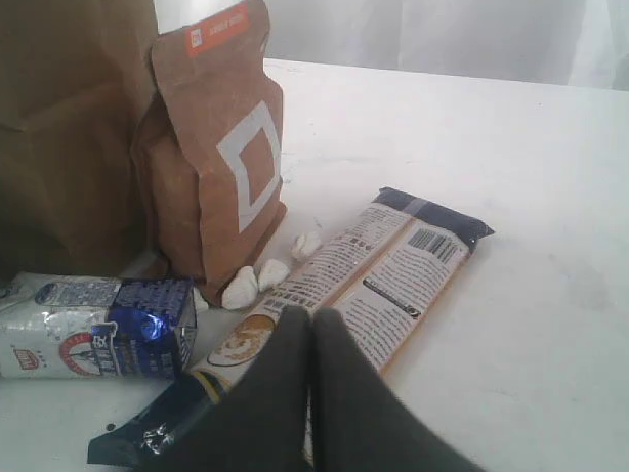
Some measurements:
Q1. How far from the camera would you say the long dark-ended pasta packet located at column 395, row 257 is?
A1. 364 millimeters

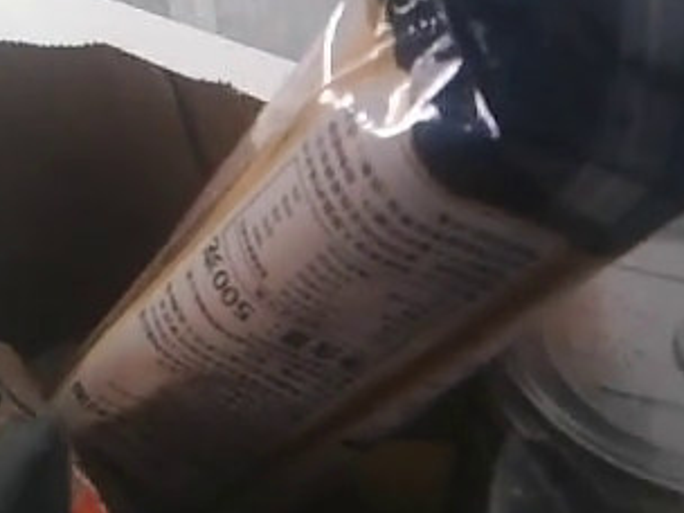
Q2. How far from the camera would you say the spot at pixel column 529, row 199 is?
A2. 152 millimeters

